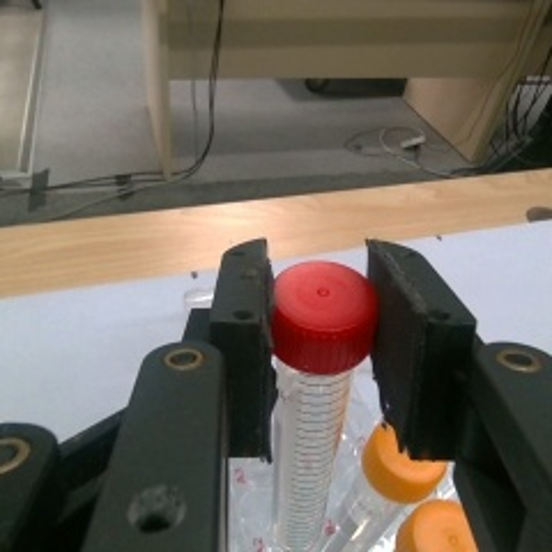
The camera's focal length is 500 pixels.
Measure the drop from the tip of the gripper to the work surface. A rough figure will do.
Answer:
approx. 16 centimetres
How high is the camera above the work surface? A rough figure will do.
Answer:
approx. 24 centimetres
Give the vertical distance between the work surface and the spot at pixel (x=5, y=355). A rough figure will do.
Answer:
approx. 0 centimetres
